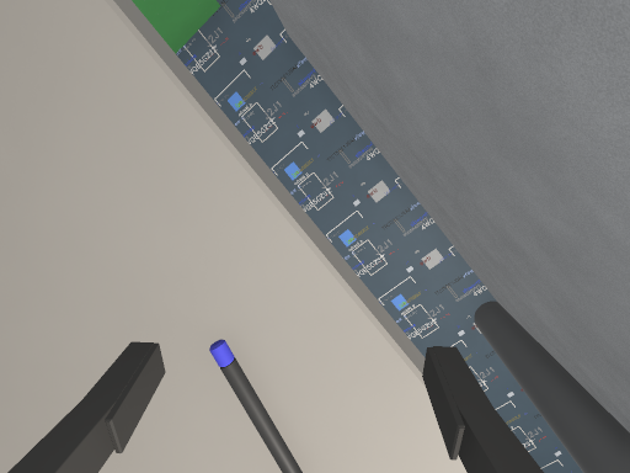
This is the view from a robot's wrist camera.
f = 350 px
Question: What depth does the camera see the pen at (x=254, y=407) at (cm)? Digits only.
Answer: 14.7

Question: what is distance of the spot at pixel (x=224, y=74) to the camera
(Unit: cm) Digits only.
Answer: 86.7

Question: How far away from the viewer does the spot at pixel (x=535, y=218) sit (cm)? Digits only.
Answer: 19.9

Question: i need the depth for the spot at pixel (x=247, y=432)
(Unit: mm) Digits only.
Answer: 158

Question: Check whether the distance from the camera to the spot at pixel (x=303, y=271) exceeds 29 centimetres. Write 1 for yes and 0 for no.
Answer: 0

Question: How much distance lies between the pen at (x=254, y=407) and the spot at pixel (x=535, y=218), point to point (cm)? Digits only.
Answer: 17.8

